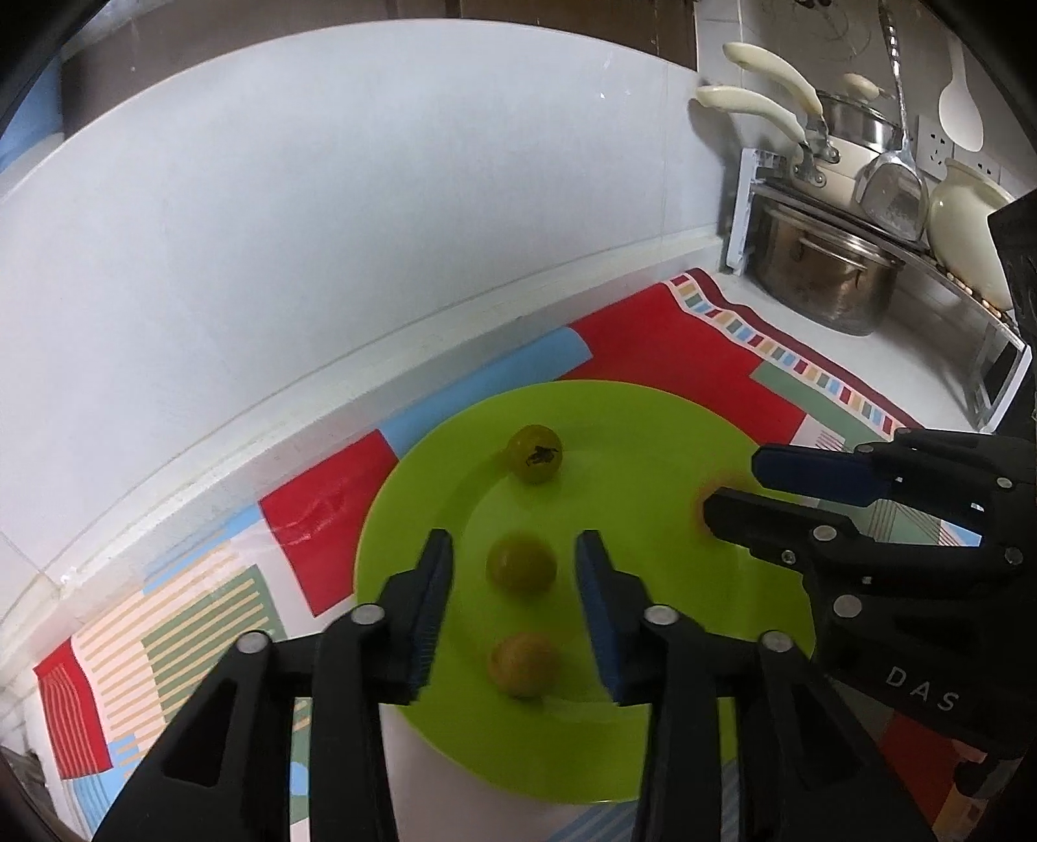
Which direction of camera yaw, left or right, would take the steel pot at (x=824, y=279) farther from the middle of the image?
Left

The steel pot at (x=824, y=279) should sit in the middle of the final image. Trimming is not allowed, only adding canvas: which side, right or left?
Right

